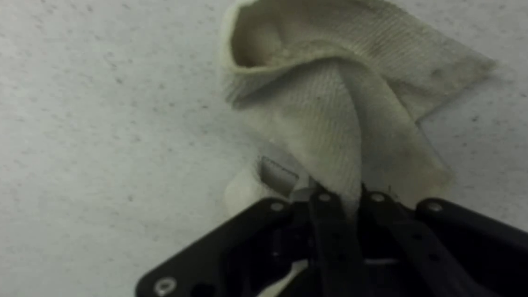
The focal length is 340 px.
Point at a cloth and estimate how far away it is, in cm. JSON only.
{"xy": [340, 69], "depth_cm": 14.4}
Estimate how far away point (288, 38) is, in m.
0.145
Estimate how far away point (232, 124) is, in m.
0.176
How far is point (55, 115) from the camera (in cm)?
17.6
